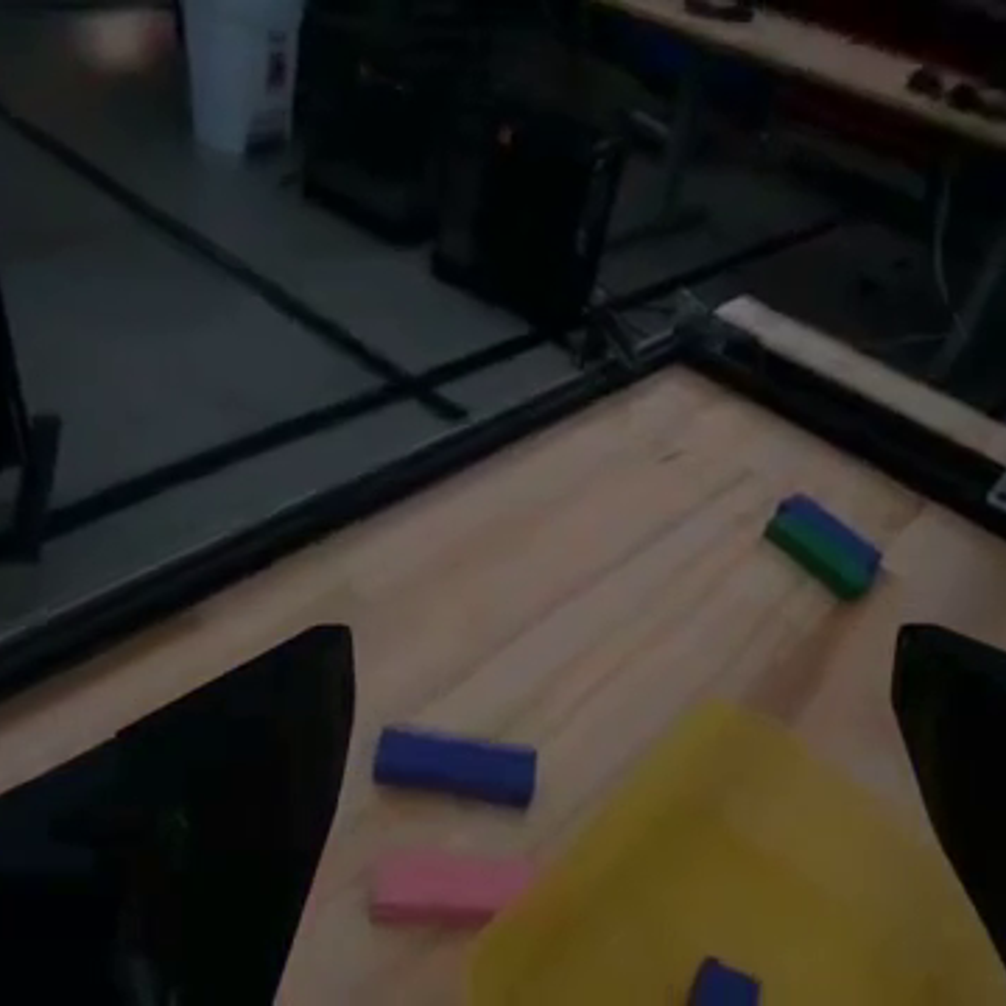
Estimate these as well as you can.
Query: what is distance of the blue block at pixel 456,767 to the camera
Round it. Tell me briefly.
Result: Around 17 inches.
Query: What distance is the pink block at pixel 448,892 from the camera at? Round it. Tell me briefly.
Result: Roughly 15 inches.
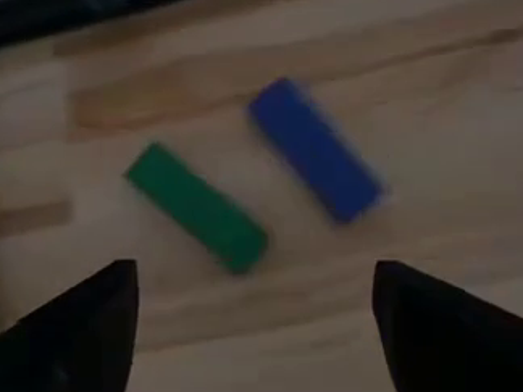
Query: what is distance of the blue block at pixel 318,149 to the camera
Round it. Tell me briefly.
Result: Around 10 inches.
Query: What distance is the green block at pixel 199,207 from the camera at? Round it. Tell me briefly.
Result: Roughly 10 inches.
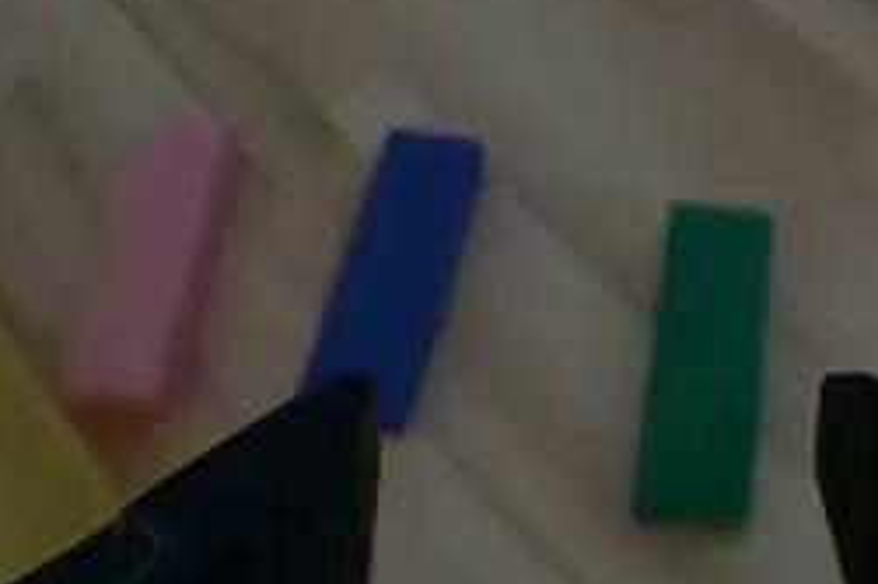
Query: what is distance of the green block to the camera
Round it. Tell me briefly.
Result: Around 10 inches.
